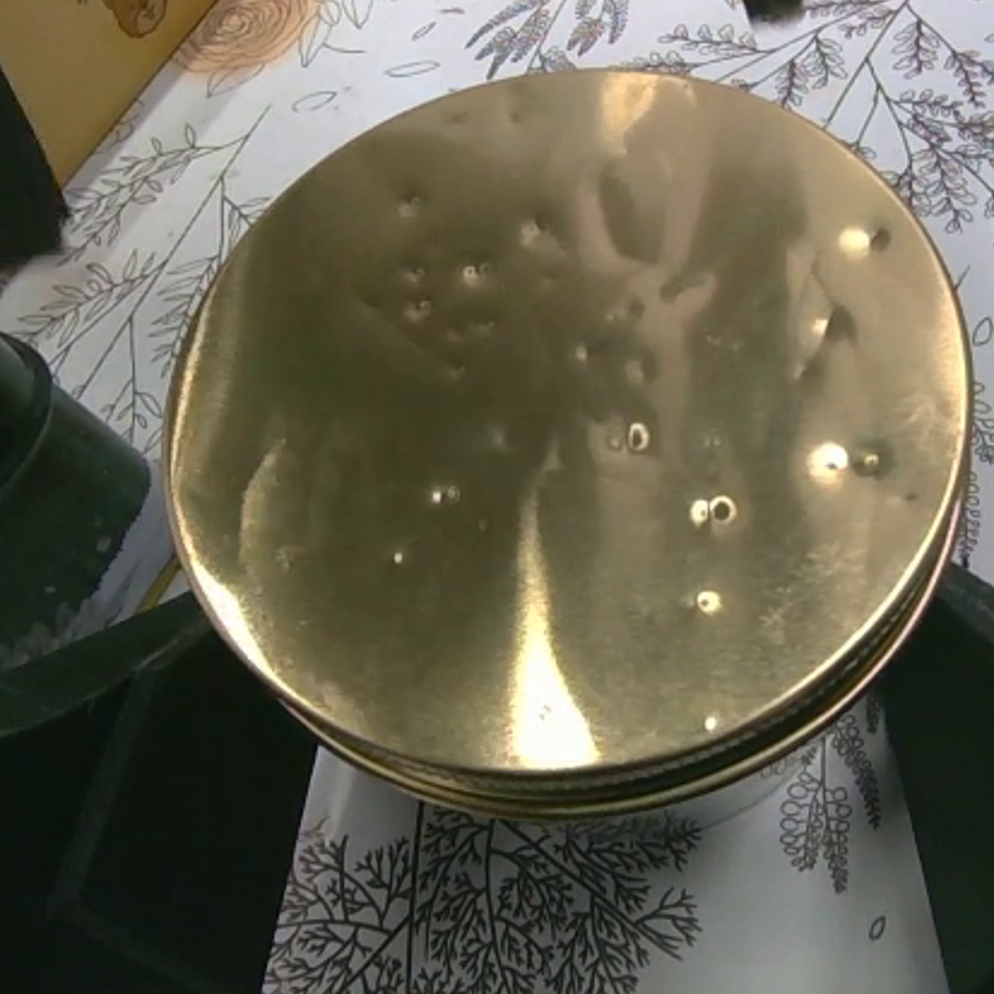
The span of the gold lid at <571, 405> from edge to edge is 7.8 cm.
